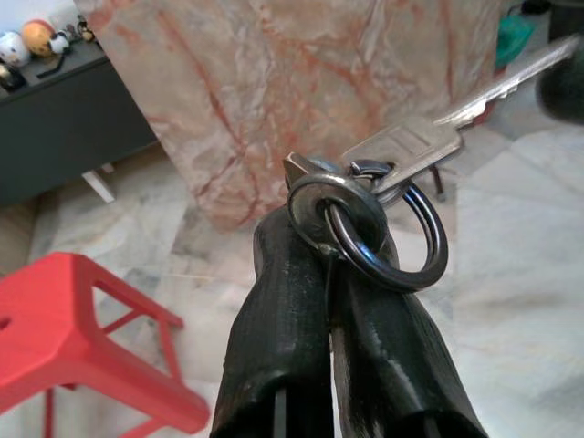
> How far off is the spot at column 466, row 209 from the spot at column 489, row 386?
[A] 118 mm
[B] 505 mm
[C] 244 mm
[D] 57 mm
B
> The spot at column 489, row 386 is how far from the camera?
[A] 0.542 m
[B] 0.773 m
B
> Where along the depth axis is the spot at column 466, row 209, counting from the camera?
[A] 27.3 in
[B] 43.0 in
B
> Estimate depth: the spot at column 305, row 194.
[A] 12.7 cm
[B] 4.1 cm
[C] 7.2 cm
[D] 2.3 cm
C
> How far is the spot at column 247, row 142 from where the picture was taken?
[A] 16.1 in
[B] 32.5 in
B
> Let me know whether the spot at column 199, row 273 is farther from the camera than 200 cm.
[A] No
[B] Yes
A
